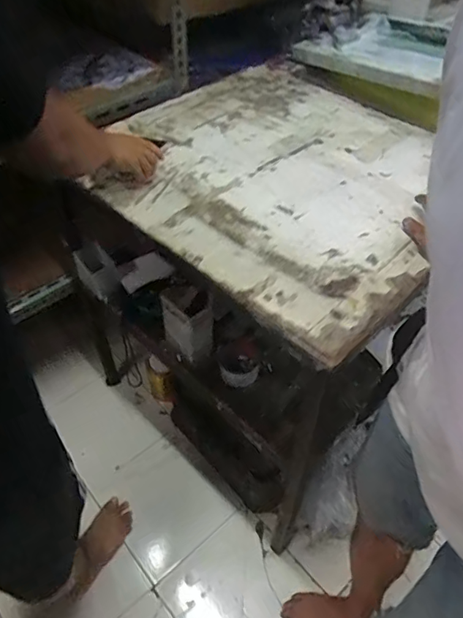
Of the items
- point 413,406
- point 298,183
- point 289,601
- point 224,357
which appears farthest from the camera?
point 289,601

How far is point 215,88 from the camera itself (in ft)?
3.731

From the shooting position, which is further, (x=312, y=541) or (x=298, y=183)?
(x=312, y=541)

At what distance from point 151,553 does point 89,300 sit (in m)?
0.659

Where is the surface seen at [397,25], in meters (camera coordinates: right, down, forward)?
(0.450, -0.769, 1.311)

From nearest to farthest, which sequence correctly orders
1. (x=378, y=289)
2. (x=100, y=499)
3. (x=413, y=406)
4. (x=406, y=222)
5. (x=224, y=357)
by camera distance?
(x=413, y=406)
(x=378, y=289)
(x=406, y=222)
(x=224, y=357)
(x=100, y=499)

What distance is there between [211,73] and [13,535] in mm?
1090

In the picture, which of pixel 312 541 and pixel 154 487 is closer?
pixel 312 541

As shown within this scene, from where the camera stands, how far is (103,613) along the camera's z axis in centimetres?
110.0

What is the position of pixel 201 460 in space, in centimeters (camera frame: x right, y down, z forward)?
(-8.3, 42.1, 134.3)

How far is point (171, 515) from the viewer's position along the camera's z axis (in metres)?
1.257

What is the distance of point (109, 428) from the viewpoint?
1.390 meters

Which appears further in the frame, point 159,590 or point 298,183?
point 159,590

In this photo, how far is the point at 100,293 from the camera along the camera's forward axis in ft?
3.620

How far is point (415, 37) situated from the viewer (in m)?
1.300

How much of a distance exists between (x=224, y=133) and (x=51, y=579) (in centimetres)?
91.1

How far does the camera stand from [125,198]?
0.859m

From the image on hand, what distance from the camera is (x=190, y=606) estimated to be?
3.670ft

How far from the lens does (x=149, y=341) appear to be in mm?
1101

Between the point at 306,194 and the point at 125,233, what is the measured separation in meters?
0.444

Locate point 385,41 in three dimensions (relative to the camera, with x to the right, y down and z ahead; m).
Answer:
(0.408, -0.708, 1.280)

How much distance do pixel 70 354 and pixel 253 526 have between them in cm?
68.2

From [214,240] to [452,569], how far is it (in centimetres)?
54.9
